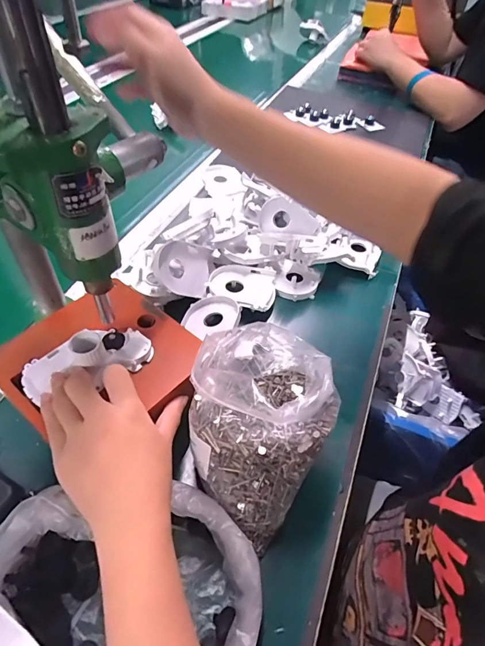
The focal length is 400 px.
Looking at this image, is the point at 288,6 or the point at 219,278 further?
the point at 288,6

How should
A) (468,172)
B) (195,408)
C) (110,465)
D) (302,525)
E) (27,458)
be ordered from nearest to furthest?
1. (110,465)
2. (195,408)
3. (302,525)
4. (27,458)
5. (468,172)

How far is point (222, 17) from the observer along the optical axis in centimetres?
150.1

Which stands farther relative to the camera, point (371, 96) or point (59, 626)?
point (371, 96)

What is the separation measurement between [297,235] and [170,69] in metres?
0.279

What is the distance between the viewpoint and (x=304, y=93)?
38.78 inches

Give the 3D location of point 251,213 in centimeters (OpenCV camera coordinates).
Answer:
(1.4, -15.8, 57.1)

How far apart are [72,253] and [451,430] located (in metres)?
0.556

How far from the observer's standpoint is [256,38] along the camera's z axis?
5.274 ft

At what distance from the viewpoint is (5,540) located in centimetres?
28.3

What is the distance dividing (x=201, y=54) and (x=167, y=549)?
1981 mm

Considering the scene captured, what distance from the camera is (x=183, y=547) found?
0.323 metres

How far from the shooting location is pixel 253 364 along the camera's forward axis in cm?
34.3

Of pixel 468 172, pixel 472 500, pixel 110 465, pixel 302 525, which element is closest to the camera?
pixel 472 500

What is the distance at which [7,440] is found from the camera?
0.380 metres

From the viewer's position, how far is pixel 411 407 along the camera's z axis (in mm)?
784

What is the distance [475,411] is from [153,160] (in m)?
0.739

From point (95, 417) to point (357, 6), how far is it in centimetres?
178.2

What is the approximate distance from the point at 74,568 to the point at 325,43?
4.964 ft

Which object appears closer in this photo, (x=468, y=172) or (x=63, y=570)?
(x=63, y=570)

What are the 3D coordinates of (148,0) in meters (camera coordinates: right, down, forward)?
(-0.357, -1.226, 1.510)

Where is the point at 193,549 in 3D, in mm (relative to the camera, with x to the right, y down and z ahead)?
(-39, 184, 322)

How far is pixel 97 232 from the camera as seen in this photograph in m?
0.261
